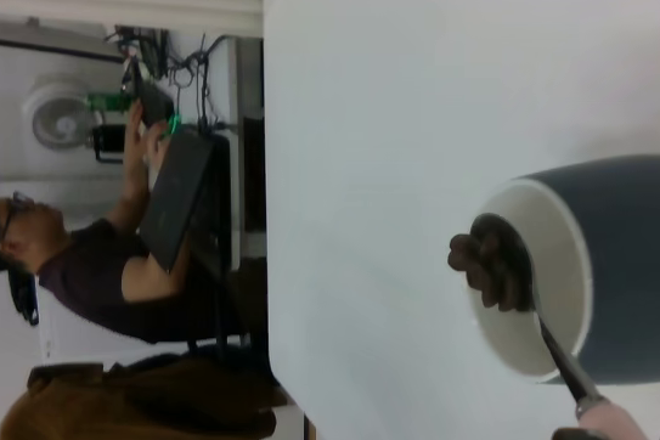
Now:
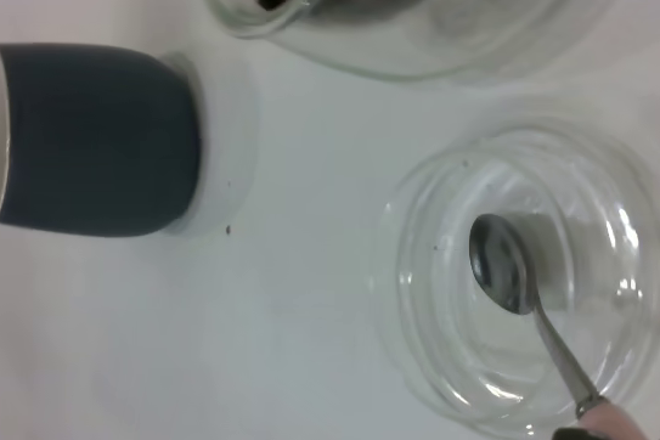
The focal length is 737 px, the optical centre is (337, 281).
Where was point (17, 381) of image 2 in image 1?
[362, 398]
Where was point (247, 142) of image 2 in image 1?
out of view
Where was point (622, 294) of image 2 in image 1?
out of view
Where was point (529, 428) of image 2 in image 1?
out of view
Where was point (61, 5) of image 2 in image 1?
[473, 26]
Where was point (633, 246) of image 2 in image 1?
out of view
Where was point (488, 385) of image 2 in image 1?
out of view
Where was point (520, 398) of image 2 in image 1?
out of view
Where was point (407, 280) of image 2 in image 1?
out of view
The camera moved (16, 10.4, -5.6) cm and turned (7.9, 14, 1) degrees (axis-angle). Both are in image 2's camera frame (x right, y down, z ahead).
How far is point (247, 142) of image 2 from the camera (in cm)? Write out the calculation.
Match in image 1: out of view, so can't triangulate
Depth ~ 32.8 cm
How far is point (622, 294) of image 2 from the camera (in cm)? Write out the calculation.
Match in image 1: out of view, so can't triangulate
Depth ~ 18.4 cm
